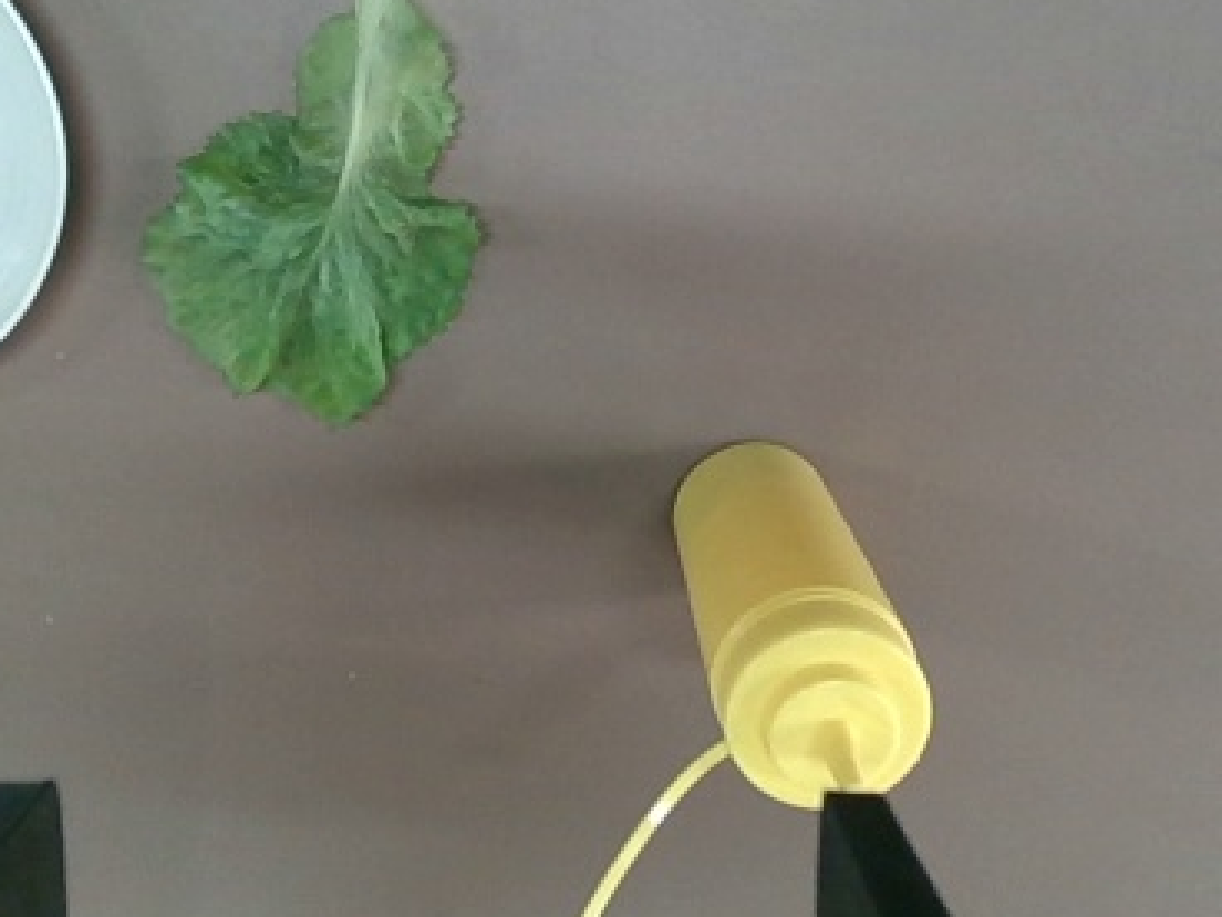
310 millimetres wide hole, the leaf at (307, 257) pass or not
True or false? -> true
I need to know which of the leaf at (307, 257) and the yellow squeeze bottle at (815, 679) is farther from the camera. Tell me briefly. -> I think the leaf.
